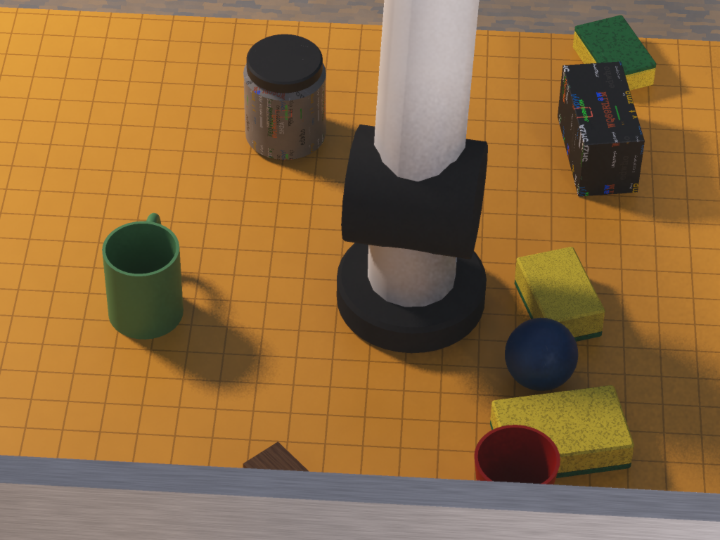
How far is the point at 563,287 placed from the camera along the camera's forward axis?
6.980 ft

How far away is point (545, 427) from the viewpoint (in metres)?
2.014

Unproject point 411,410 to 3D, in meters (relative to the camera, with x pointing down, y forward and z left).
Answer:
(0.127, 2.068, -0.047)

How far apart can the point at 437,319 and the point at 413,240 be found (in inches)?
4.01

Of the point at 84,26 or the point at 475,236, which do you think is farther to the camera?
the point at 84,26

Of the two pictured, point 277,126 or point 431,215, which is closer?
point 431,215

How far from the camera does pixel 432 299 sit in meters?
2.108

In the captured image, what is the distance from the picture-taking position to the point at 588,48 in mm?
2376

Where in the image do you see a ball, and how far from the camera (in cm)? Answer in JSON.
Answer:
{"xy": [541, 354], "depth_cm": 203.9}

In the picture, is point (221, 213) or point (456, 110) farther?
point (221, 213)

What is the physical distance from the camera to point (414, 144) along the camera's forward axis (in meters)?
1.988

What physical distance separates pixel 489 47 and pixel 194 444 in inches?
24.27

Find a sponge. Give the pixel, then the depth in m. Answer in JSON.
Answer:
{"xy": [560, 292], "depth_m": 2.123}

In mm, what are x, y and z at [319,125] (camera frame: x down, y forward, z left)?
(-144, 2278, 40)

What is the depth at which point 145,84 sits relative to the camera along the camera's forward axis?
7.778ft

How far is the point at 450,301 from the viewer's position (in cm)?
211.4

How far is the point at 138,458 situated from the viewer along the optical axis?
2025mm

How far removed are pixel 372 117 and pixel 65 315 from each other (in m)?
0.402

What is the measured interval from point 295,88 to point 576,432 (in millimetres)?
460
